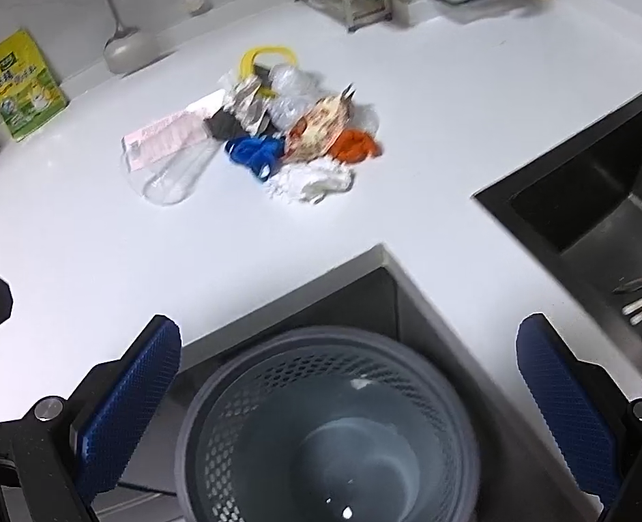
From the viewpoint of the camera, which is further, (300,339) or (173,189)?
(173,189)

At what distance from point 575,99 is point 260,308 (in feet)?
1.43

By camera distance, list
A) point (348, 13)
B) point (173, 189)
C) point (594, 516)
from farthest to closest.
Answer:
1. point (348, 13)
2. point (173, 189)
3. point (594, 516)

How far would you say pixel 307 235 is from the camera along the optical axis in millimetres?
373

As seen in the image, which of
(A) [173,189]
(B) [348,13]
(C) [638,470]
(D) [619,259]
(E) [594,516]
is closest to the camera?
(C) [638,470]

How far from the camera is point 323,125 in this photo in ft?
1.35

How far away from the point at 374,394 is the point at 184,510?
0.847ft

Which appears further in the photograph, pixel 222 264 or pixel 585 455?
pixel 222 264

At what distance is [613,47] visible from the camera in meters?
0.47

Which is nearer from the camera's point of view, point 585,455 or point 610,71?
point 585,455

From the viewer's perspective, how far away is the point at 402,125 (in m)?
0.44

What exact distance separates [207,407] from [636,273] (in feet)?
1.89

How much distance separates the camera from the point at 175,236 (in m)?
0.40

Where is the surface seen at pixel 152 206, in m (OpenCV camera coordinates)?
(-0.185, -0.056, 0.431)

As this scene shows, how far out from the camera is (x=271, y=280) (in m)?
0.35

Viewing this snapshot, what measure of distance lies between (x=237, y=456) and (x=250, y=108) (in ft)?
1.26

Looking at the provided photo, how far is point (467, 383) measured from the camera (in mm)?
356

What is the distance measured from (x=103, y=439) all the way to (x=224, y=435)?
1.207 feet

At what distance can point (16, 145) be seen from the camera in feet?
1.97

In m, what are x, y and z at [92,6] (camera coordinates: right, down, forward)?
(-0.407, -0.421, 0.545)

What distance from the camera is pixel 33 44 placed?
532 millimetres

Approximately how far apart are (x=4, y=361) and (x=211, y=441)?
9.42 inches

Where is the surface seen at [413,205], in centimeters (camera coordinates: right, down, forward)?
(8.3, -5.0, 37.1)
